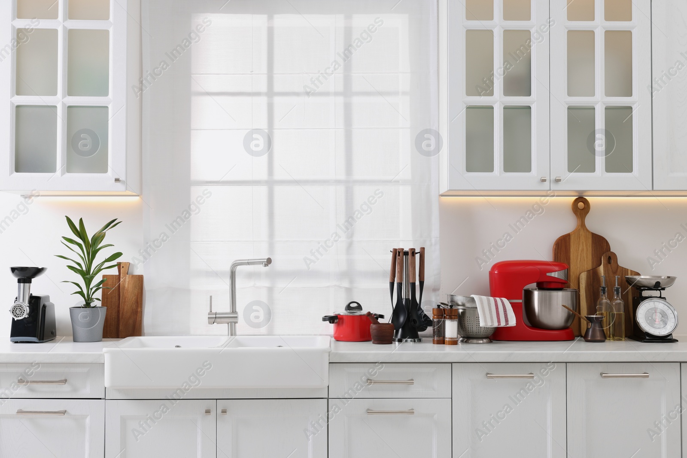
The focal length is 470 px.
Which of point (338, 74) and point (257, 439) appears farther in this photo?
point (338, 74)

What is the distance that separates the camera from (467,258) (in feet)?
7.81

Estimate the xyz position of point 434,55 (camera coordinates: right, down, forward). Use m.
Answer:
(0.45, -0.87, 2.33)

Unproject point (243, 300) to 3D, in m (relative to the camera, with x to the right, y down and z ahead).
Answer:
(-0.49, 0.35, 2.30)

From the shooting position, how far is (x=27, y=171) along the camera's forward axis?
2.08m

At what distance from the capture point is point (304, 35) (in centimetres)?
235

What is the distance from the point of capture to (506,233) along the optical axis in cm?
240

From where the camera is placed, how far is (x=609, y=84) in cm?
213

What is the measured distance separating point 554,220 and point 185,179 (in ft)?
6.18

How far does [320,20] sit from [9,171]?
1.60 metres

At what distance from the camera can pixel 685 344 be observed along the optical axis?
2.07m

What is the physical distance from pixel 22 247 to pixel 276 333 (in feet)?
4.43

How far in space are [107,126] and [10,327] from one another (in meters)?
1.12

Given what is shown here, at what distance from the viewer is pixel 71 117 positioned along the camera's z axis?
210 cm

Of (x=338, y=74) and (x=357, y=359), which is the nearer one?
(x=357, y=359)

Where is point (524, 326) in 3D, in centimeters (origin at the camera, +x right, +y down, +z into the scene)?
(81, 44, 209)

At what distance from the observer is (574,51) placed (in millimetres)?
2135

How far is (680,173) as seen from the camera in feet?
6.89

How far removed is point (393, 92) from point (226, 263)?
1.19 meters

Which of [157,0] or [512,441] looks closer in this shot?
[512,441]

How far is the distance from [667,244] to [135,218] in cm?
272
